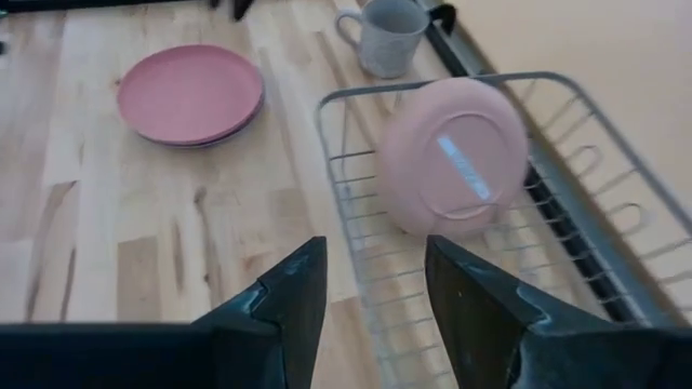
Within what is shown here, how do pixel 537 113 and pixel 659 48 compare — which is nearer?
pixel 537 113

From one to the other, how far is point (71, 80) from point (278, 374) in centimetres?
66.6

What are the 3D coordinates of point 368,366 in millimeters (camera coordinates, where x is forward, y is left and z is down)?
(369, -24, 182)

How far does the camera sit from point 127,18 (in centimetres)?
62.6

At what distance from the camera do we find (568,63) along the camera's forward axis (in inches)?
26.48

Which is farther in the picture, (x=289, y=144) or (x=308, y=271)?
(x=289, y=144)

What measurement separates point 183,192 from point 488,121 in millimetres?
379

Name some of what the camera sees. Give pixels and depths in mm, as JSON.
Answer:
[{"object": "grey cup", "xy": [385, 35], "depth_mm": 524}]

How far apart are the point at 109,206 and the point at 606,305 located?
2.045ft

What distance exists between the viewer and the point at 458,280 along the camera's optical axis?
0.08 metres

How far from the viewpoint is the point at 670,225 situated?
49.4 centimetres

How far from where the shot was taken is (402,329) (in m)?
0.39

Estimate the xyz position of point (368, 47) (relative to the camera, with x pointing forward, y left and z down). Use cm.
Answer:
(56.0, -3.6, -23.4)

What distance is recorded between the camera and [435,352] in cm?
38.2

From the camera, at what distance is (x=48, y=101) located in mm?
515

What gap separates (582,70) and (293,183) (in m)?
0.59

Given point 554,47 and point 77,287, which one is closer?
point 77,287

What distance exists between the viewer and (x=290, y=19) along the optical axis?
0.67m
